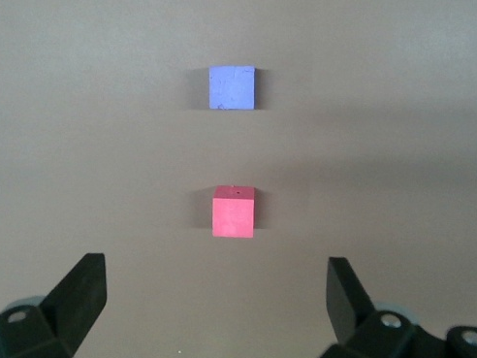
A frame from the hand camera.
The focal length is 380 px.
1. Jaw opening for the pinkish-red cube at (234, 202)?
2.3 inches.
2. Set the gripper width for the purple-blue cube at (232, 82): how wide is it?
2.4 inches.
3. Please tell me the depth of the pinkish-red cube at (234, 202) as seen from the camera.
21.4 inches.
